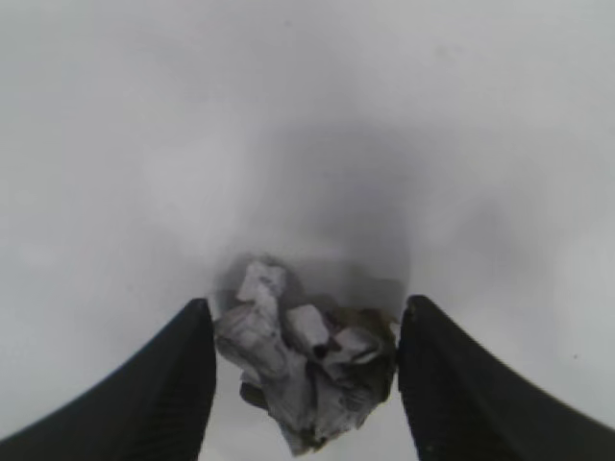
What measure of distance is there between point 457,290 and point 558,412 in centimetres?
5.8

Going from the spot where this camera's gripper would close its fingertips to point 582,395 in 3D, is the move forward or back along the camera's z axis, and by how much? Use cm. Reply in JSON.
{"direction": "forward", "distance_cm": 2.1}

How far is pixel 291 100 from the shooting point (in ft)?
0.357

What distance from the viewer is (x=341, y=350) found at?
108mm

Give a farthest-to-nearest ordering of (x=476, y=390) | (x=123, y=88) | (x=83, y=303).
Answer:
(x=83, y=303) > (x=123, y=88) > (x=476, y=390)

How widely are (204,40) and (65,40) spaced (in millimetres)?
30

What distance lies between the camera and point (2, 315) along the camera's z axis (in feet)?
0.421

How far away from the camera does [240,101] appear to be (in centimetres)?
10.9

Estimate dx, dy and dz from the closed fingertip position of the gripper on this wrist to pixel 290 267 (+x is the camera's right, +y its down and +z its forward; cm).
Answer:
(-0.4, -1.1, 0.4)

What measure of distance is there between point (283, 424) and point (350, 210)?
0.052 metres

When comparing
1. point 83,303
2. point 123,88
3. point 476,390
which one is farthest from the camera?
point 83,303

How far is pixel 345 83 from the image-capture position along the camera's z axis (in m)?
0.108

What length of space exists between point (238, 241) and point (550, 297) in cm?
8.6

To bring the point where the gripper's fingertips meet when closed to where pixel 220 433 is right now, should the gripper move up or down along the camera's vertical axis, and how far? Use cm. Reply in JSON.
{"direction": "down", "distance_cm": 4.3}

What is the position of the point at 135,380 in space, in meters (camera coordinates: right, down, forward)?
(-0.030, 0.029, 0.081)

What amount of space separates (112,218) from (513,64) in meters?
0.102

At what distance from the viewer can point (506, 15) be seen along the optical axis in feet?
0.338

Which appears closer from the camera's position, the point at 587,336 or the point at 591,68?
the point at 591,68

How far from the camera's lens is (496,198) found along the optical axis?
11.8 cm

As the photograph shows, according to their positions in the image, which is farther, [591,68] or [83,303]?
[83,303]

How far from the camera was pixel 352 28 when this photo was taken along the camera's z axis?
0.339 ft

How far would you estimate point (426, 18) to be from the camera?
10.3 centimetres

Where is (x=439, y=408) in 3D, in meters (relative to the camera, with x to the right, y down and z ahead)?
(0.025, 0.038, 0.092)

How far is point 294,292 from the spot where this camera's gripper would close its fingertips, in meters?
0.008

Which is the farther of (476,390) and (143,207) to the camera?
(143,207)

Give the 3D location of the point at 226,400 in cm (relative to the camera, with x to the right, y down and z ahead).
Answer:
(-2.5, 5.6, 14.1)
